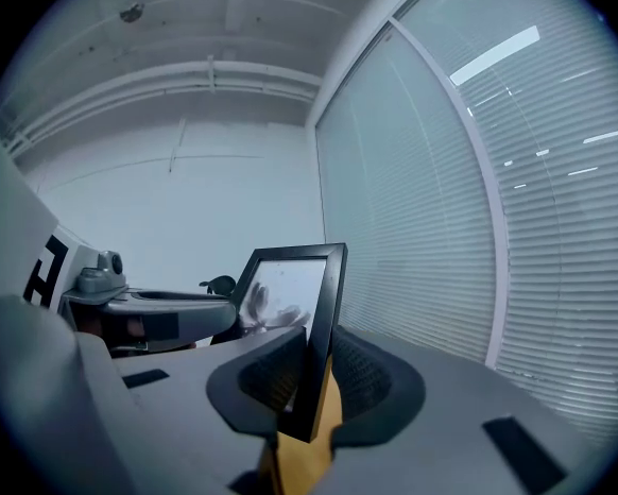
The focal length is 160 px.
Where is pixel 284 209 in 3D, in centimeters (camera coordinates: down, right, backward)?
(-33.4, -22.3, -139.8)

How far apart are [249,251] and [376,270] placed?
1.00 m

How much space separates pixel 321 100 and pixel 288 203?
1.00 metres

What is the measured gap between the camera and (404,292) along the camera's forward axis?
599 millimetres

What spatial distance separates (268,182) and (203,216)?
2.091ft

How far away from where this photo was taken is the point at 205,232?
1214mm

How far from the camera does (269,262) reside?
163mm

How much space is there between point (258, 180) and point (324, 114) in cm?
82.2

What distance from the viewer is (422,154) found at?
1.522 ft

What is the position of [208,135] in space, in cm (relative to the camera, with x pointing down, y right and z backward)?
(-110.1, -100.6, -125.8)

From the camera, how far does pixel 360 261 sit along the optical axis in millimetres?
877

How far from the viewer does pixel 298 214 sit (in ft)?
4.67

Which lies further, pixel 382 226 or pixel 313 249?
pixel 382 226

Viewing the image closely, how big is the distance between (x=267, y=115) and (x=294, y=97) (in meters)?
0.38

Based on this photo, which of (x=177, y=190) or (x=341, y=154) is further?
(x=177, y=190)

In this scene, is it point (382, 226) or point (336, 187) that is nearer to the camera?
point (382, 226)

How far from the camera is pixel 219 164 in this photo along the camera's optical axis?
1.28m

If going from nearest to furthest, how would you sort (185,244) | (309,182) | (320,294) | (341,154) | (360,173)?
(320,294)
(360,173)
(341,154)
(185,244)
(309,182)

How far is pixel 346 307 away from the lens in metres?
1.03

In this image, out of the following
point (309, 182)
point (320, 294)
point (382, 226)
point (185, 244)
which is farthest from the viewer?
point (309, 182)

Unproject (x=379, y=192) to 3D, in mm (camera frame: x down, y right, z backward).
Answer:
(-261, 334, -699)

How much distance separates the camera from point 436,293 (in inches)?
18.05

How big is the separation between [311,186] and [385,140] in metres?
0.88
